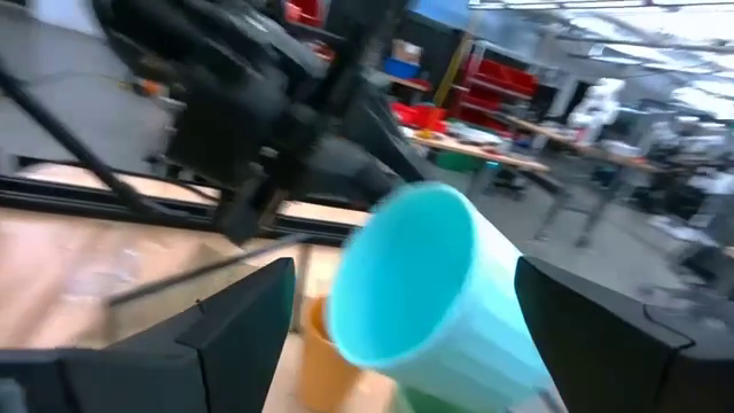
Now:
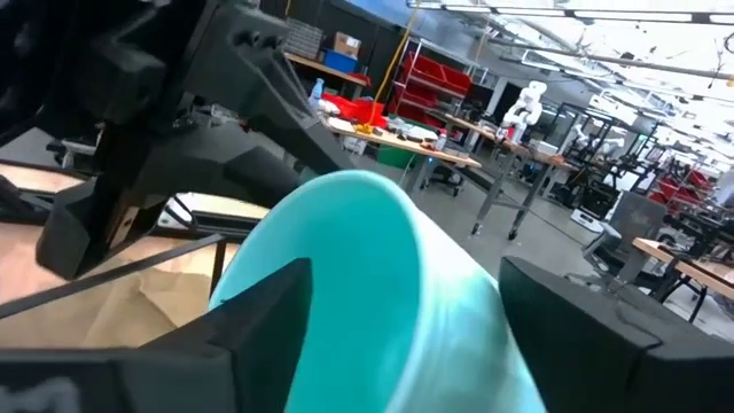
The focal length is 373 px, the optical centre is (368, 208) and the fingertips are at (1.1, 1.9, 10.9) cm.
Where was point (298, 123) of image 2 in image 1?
[396, 147]
